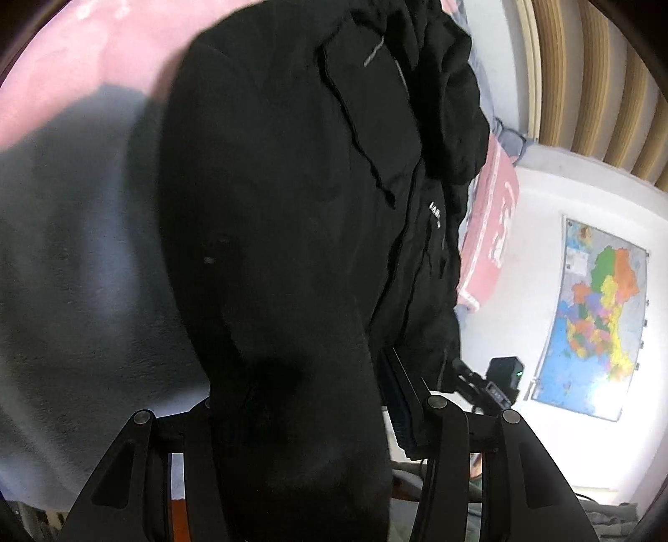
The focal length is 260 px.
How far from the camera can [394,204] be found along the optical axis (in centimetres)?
21.9

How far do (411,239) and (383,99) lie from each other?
0.509 ft

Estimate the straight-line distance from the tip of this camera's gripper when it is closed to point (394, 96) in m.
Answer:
0.208

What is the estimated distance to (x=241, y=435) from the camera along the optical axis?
62 millimetres

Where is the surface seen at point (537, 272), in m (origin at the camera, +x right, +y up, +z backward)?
(0.965, 0.041, -0.903)

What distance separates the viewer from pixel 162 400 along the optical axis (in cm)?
8.9

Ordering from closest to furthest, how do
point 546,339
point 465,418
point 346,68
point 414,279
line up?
point 465,418, point 346,68, point 414,279, point 546,339

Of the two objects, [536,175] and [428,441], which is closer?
[428,441]

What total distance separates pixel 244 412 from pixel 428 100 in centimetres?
30.8

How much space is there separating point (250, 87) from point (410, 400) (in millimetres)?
127

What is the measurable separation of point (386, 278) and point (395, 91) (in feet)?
0.590

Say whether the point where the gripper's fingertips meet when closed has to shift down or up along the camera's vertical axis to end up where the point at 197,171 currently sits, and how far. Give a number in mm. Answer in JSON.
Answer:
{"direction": "up", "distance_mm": 71}

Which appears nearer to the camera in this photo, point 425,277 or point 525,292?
point 425,277

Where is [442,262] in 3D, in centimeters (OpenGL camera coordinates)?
(19.1, 3.0, -40.4)

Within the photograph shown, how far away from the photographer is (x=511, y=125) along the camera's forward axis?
2.729 feet

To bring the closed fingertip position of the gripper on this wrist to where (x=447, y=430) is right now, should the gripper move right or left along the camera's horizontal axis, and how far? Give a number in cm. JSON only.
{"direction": "right", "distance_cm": 3.4}

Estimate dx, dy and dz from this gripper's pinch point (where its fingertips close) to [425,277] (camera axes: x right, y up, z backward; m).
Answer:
(0.133, 0.039, -0.206)

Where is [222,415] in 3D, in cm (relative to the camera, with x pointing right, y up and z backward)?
(-3.3, -4.2, -6.8)

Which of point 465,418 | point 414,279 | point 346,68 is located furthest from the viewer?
point 414,279

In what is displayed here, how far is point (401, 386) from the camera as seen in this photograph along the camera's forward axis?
8.6 cm

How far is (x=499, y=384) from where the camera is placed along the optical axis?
13.63 inches

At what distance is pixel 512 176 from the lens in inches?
32.34

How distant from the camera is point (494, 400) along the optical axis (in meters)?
0.338

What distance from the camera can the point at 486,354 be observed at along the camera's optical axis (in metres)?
0.980

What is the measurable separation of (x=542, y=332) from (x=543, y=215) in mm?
557

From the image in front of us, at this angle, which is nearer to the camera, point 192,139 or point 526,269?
point 192,139

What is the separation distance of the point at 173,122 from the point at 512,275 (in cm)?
128.5
